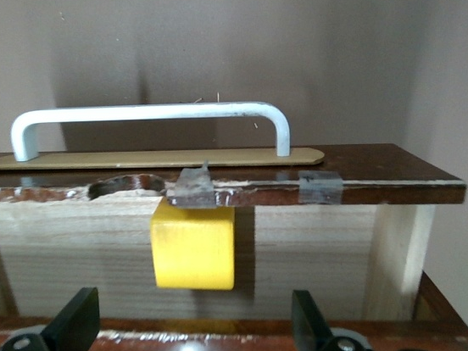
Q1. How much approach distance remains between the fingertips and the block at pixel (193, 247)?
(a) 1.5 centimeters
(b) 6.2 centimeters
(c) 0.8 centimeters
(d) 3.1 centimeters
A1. d

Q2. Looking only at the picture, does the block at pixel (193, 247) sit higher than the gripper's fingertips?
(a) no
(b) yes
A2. b

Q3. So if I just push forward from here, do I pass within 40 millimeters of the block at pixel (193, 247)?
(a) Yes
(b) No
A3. a

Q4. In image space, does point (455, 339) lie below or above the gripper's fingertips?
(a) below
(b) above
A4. a

